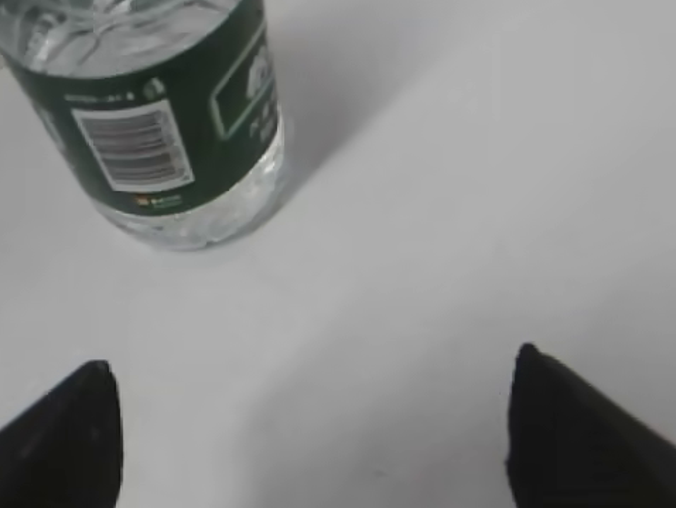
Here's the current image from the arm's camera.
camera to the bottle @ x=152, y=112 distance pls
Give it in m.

0.156

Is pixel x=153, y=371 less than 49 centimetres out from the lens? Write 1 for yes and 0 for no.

1

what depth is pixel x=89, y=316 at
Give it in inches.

8.1

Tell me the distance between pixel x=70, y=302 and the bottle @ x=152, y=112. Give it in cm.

8.0

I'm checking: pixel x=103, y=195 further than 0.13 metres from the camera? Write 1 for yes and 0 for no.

1

